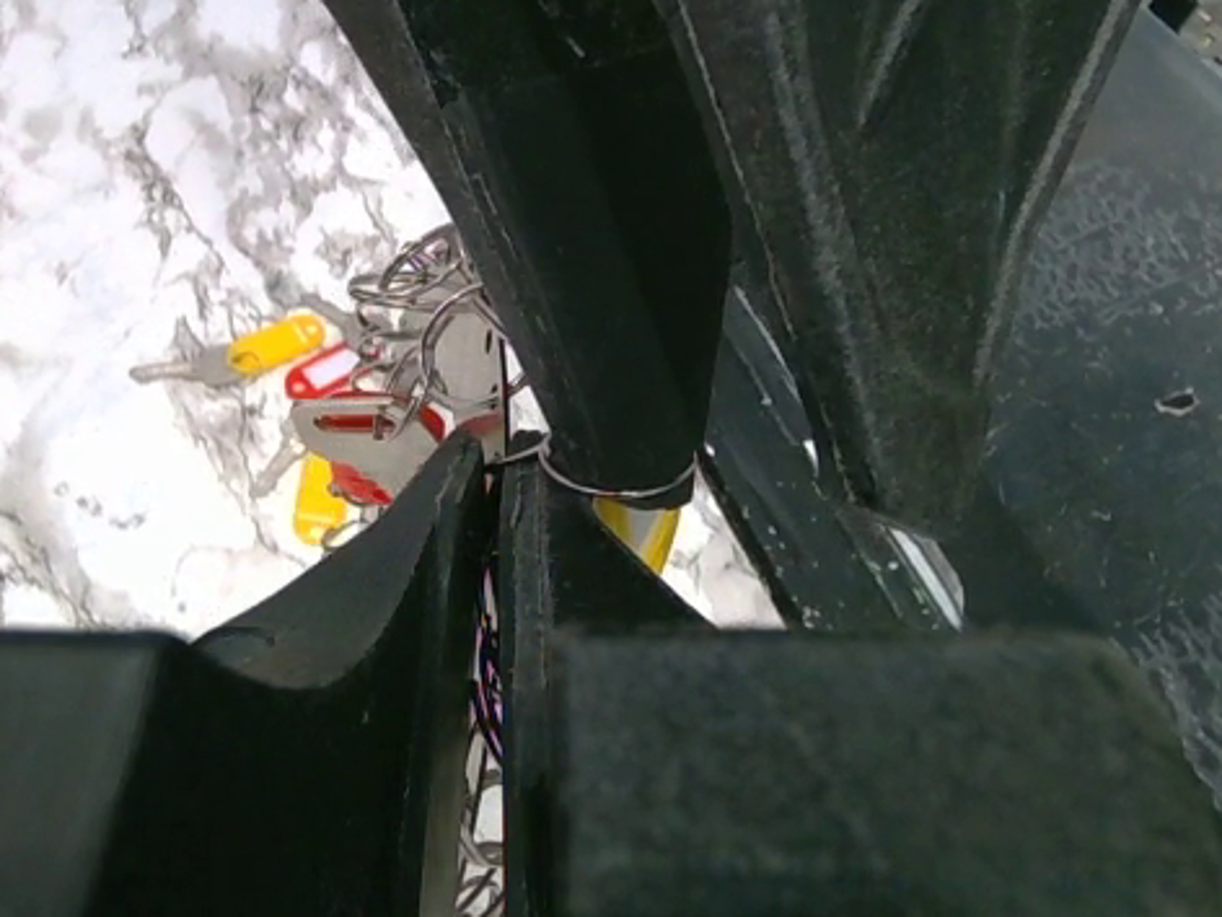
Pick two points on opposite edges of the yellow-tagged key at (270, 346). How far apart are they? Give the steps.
Real size ≈ 4.9 cm
Endpoints: (229, 364), (324, 324)
Size in the image = √((324 - 229)² + (364 - 324)²) = 103 px
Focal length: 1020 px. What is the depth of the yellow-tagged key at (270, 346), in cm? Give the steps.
Distance from the camera = focal length × real size / size in the image = 1020 × 4.9 / 103 = 48.5 cm
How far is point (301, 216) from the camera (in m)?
0.55
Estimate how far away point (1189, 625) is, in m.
0.46
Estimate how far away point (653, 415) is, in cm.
11.6
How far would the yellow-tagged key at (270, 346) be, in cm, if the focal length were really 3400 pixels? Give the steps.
Distance from the camera = focal length × real size / size in the image = 3400 × 4.9 / 103 = 161.7 cm
